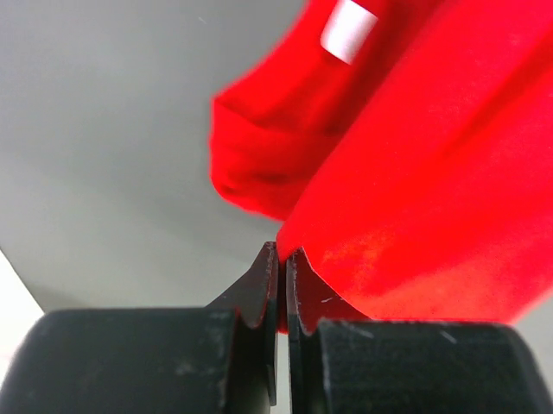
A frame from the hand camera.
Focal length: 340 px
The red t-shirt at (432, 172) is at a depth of 19.6 centimeters.
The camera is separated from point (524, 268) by 21.6 centimeters.
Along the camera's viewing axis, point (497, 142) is 19.1 centimeters out.
